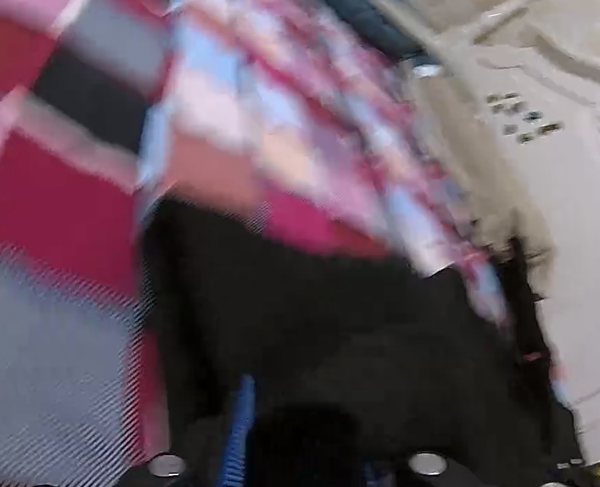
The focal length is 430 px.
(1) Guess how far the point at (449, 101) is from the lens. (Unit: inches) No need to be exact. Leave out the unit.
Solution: 34
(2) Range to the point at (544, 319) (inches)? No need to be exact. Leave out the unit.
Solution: 35
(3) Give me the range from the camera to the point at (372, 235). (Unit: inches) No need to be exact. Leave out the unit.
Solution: 13
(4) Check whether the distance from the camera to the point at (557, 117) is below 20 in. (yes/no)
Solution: no
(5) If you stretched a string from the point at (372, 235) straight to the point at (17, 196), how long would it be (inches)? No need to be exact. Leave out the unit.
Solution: 10
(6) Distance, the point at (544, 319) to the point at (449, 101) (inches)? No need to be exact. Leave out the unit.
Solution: 22
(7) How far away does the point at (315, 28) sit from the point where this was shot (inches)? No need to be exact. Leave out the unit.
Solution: 24
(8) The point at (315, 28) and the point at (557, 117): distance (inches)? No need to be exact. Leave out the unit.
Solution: 33
